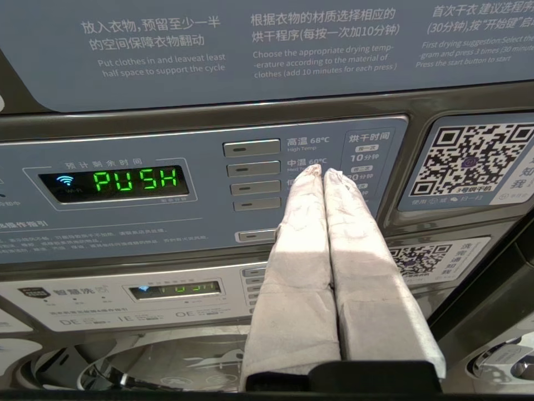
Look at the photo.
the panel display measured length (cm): 7
